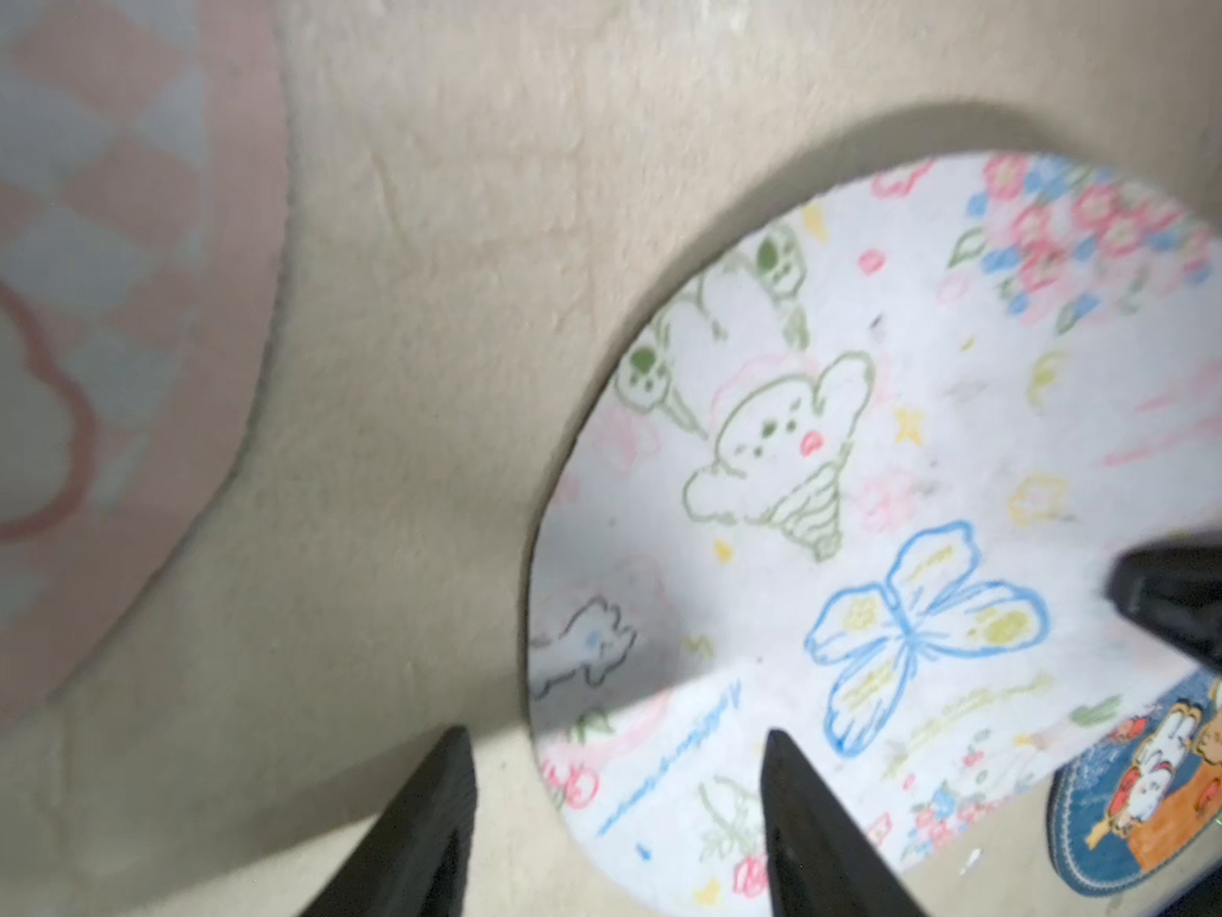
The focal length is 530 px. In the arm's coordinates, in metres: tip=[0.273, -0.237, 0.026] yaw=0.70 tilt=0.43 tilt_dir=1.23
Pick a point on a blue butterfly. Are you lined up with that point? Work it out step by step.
Blue butterfly: at (931, 621)
Where the gripper would land: (621, 725)
Offset right in the picture ≈ 0.073 m
Offset up in the picture ≈ 0.008 m
Picture right, in the arm's axes = (cos(yaw), sin(yaw)) = (cos(0.70), sin(0.70)) = (0.765, 0.644)
Picture up, in the arm's axes = (-sin(yaw), cos(yaw)) = (-0.644, 0.765)
Move = offset right · picture right + offset up · picture up = 0.073 · (0.765, 0.644) + 0.008 · (-0.644, 0.765) = (0.051, 0.053) m
Target = tip + move = (0.273, -0.237) + (0.051, 0.053) = (0.324, -0.184) m
Distance to move = √(0.051² + 0.053²) = 0.074 m
Lined up (within 0.02 m)? 0.074 ≥ 0.02, so no
